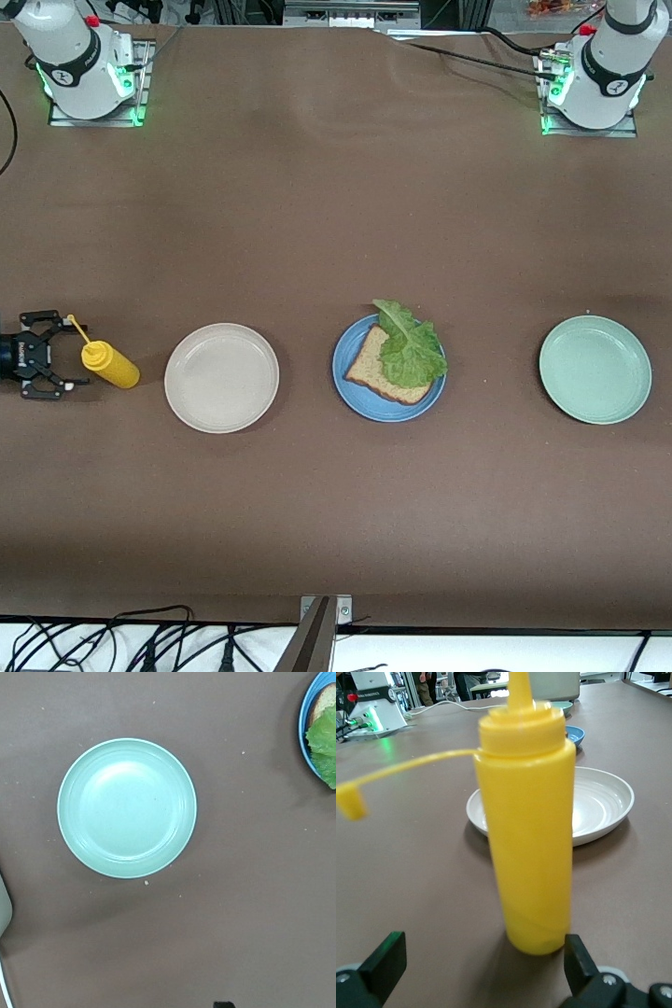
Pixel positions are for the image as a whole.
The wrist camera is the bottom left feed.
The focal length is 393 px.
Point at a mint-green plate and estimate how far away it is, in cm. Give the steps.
Pixel: (126, 808)
Edges: (126, 738), (126, 878)
Size in the image = 878 - 738 = 140 px
Real size: about 20.1 cm
Distance from the camera = focal length * real size / size in the image = 393 * 20.1 / 140 = 56.4 cm
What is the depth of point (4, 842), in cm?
58.3
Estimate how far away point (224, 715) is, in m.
0.56
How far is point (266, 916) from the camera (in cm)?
63.1
